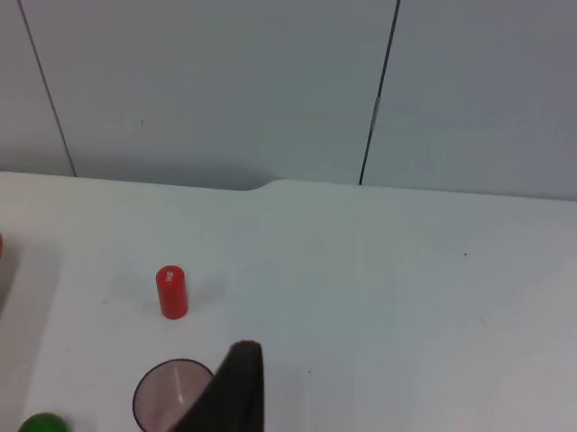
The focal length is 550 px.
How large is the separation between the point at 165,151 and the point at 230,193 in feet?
0.342

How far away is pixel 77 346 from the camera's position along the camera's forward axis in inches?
22.88

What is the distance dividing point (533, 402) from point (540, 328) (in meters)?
0.096

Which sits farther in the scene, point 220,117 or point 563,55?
point 220,117

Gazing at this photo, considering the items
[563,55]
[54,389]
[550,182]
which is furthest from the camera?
[550,182]

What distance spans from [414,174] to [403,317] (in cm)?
21.8

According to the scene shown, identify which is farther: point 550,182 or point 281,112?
point 550,182

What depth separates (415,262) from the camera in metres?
0.683

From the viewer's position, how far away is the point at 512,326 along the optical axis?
62.8 centimetres

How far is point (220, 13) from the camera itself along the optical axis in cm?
58.7

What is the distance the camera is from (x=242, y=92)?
663mm

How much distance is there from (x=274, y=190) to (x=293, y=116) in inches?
4.51

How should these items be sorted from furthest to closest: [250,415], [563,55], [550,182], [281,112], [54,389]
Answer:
[550,182]
[281,112]
[563,55]
[54,389]
[250,415]

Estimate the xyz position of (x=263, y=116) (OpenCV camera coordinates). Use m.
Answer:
(-0.030, -0.145, 0.688)

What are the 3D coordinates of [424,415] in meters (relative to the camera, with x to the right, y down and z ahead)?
(0.136, 0.183, 0.551)

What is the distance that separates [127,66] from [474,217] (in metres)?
0.481

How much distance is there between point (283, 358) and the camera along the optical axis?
584 millimetres

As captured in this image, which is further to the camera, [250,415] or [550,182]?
[550,182]

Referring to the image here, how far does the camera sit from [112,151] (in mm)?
749

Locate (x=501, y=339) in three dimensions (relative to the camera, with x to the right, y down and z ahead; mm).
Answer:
(238, 120, 615)

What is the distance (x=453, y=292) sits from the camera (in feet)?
2.151

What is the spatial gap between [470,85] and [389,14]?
0.439 ft

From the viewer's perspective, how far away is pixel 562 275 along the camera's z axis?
2.241 feet
